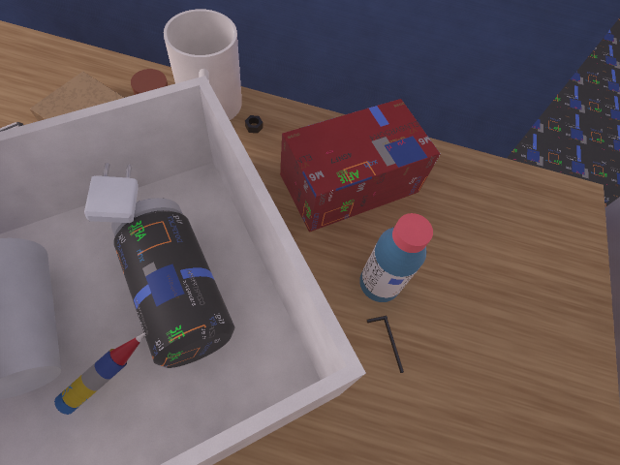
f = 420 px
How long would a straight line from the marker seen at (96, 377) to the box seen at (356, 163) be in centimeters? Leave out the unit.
29.8
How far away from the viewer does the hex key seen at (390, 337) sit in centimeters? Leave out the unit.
41.7
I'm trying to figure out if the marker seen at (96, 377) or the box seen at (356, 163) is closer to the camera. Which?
marker
